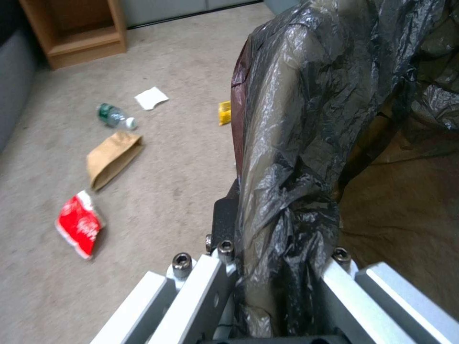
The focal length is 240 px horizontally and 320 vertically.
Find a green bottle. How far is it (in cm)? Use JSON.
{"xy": [114, 116], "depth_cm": 88.0}
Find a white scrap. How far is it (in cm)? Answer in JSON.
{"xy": [150, 98], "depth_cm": 98.0}
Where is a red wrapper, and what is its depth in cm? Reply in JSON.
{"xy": [78, 229], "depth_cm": 59.9}
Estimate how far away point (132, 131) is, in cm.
86.1
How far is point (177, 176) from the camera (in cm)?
71.9
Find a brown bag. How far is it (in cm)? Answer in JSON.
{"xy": [113, 157], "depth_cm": 71.1}
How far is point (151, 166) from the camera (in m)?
0.752
